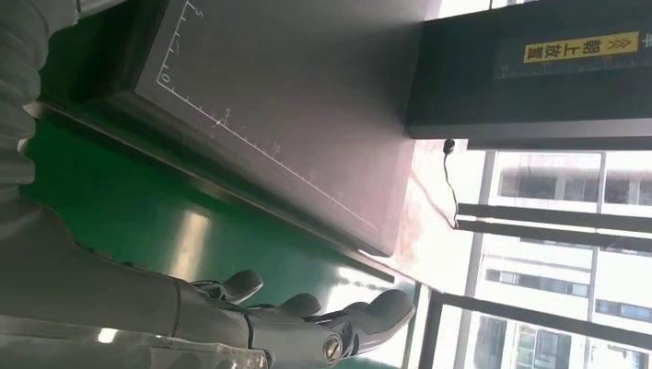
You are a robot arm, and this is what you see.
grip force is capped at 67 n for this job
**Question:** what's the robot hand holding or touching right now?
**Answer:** it doesn't look like it's holding anything.

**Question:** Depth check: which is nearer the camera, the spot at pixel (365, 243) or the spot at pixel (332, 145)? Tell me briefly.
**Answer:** Looks like the spot at pixel (332, 145).

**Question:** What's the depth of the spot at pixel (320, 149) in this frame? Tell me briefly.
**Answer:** Depth: 33.6 centimetres.

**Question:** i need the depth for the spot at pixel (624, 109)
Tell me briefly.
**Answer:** The depth is 37.9 centimetres.

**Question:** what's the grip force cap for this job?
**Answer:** the grip force is capped at 67 n.

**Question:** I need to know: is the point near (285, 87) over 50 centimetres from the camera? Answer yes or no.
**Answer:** no

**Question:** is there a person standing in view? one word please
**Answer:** no

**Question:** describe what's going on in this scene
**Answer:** a grey robotic hand and arm reach in from the left and bottom, over a shiny green surface. next to it is a dark flat plate with white ruler markings, and a dark panel with a yellow label sits at the top right. bright windows on the right look out on another building.

